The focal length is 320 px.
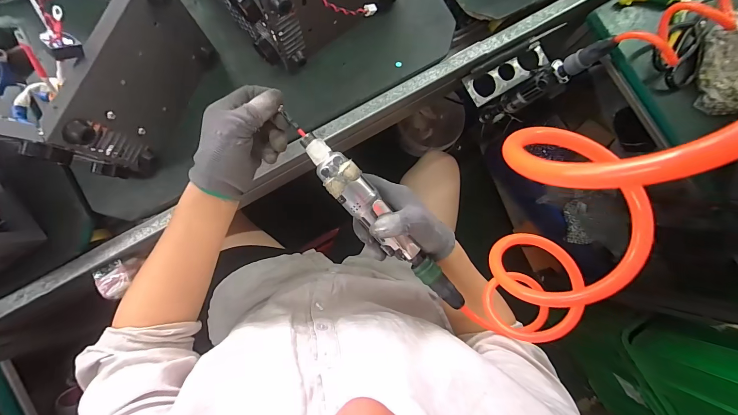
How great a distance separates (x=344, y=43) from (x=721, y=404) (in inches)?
42.40

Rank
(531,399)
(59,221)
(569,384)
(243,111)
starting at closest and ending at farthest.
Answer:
(531,399) → (243,111) → (59,221) → (569,384)

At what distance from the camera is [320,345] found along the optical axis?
33.8 cm

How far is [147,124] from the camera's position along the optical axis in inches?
15.86

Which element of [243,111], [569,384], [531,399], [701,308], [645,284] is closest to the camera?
[531,399]

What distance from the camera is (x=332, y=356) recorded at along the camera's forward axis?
1.059ft

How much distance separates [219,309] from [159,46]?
40.3 cm

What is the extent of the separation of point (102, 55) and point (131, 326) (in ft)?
0.909

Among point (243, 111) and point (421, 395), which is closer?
point (421, 395)

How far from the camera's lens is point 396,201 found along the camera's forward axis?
14.15 inches

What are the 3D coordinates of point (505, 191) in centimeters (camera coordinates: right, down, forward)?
(49.7, -5.9, 114.9)

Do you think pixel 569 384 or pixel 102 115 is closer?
pixel 102 115

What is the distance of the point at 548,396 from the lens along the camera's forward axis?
288 mm

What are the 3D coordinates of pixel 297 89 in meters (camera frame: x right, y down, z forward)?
(-0.106, -0.174, 0.466)

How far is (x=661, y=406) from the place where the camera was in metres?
0.852

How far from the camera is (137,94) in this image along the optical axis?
14.50 inches

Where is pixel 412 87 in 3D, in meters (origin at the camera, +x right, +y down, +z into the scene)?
(0.065, -0.180, 0.475)

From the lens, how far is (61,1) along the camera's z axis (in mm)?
428

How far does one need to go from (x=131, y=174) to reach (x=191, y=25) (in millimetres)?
209

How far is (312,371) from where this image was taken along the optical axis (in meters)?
0.298

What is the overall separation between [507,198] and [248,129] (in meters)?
1.037

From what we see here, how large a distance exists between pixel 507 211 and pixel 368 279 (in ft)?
2.830

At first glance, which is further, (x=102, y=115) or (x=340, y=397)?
(x=102, y=115)
